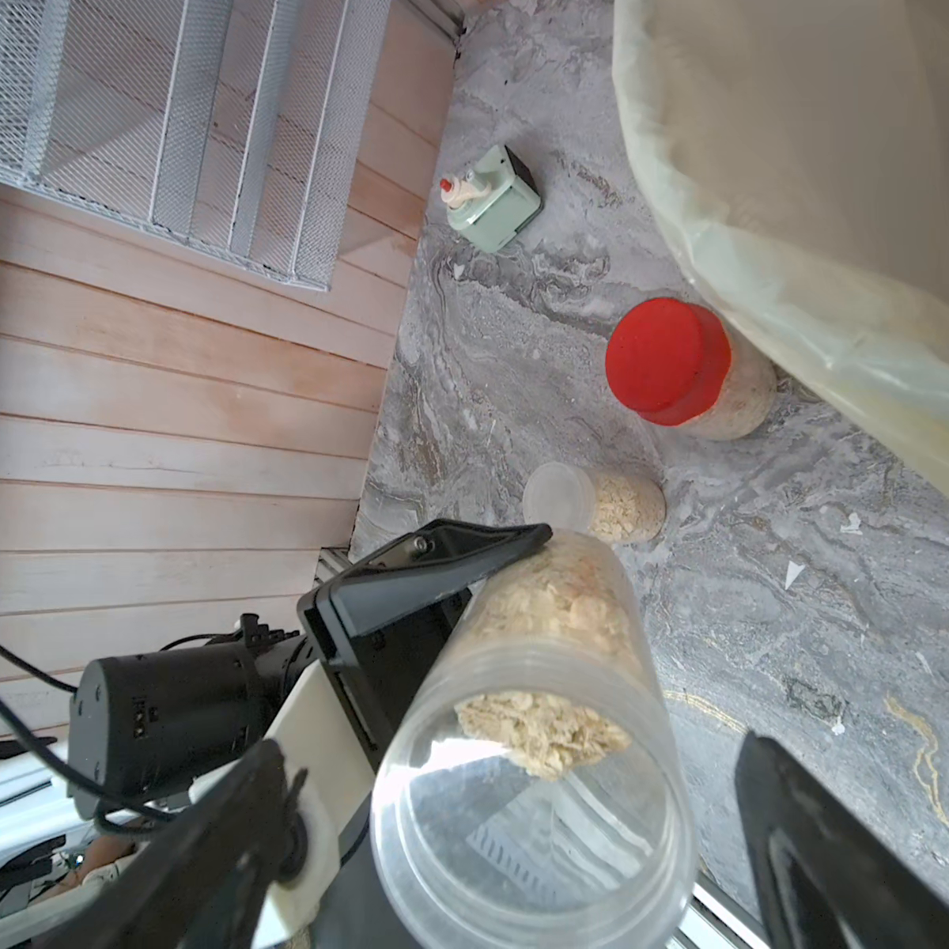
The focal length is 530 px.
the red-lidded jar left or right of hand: right
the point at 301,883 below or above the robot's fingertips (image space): below
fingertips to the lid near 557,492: 280 millimetres
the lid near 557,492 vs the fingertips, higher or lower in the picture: higher
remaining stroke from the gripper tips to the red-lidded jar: 228 millimetres
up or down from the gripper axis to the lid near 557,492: down
